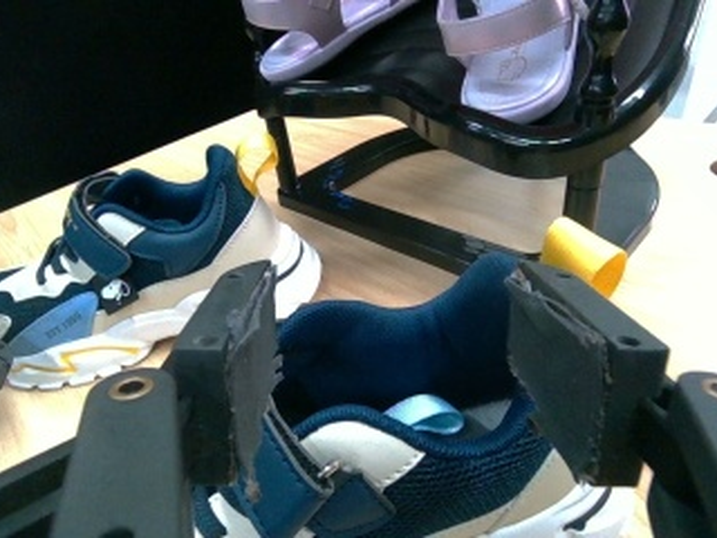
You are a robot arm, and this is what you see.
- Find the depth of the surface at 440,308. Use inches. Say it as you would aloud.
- Seven inches.
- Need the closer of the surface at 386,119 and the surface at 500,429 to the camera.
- The surface at 500,429.
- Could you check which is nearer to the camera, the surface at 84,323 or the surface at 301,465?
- The surface at 301,465.
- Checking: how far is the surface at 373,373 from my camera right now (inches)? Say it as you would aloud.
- Seven inches.
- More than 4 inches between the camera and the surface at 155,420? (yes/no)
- No.
